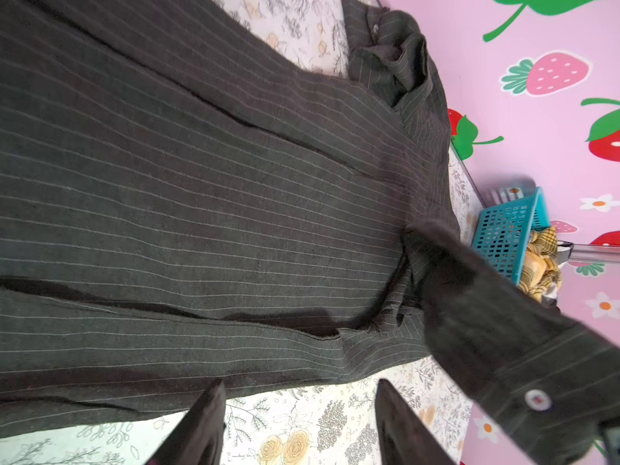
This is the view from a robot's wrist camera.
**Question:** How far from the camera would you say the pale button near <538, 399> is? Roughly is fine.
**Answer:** 19 cm

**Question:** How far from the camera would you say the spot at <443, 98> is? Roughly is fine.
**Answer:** 43 cm

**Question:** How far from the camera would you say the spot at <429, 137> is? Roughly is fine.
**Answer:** 44 cm

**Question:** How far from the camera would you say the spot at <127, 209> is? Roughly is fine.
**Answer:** 19 cm

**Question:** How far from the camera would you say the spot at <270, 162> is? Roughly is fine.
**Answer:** 26 cm

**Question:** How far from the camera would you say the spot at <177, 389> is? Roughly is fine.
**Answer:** 21 cm

